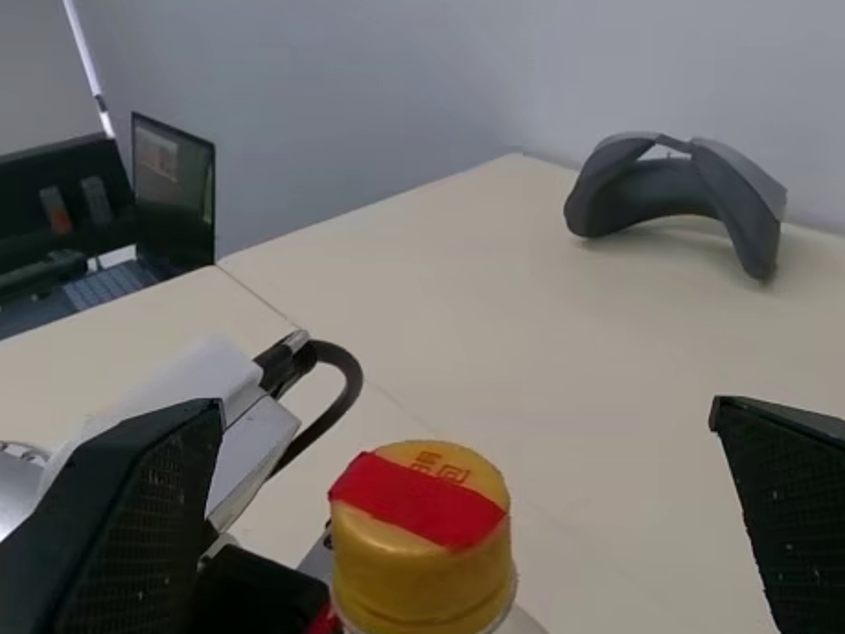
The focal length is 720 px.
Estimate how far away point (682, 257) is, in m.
0.561
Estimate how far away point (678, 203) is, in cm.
55.2
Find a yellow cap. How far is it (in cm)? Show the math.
Location: (424, 577)
Edge pixels: (334, 547), (509, 542)
Apparent span = √((509 - 334)² + (547 - 542)²) = 175 px
Physical span ≈ 2.3 cm
Distance = focal length × physical span / apparent span = 720 × 2.3 / 175 = 9.5 cm
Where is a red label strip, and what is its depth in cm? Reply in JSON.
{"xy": [451, 516], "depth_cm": 9.4}
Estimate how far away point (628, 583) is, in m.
0.310
